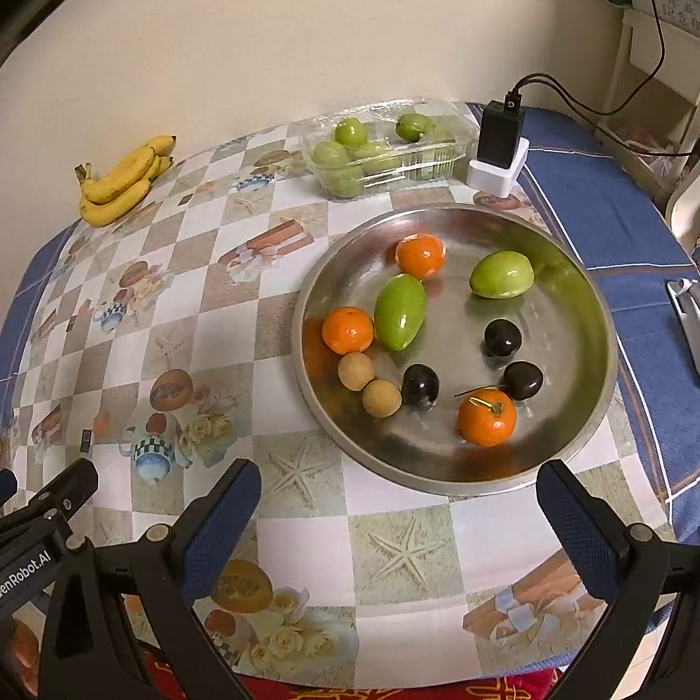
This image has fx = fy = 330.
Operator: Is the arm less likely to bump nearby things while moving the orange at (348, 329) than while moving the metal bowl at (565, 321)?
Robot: Yes.
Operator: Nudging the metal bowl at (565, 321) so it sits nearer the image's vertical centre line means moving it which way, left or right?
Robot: Left.
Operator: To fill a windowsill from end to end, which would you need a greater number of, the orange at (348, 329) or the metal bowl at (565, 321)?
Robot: The orange.
